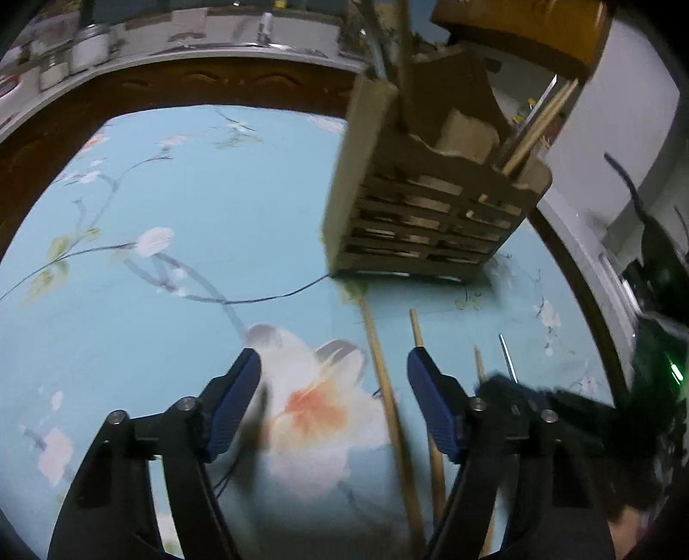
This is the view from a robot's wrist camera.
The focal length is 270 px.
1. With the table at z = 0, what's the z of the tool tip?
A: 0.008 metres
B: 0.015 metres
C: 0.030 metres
C: 0.030 metres
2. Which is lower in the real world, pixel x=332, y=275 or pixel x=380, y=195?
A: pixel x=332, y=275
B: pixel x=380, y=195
A: pixel x=332, y=275
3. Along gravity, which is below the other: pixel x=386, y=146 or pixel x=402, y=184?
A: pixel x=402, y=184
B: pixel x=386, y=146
A: pixel x=402, y=184
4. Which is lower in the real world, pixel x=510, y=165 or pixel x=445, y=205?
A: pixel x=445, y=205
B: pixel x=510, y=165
A: pixel x=445, y=205
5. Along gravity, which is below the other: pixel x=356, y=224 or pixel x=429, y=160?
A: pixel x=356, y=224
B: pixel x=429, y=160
A: pixel x=356, y=224
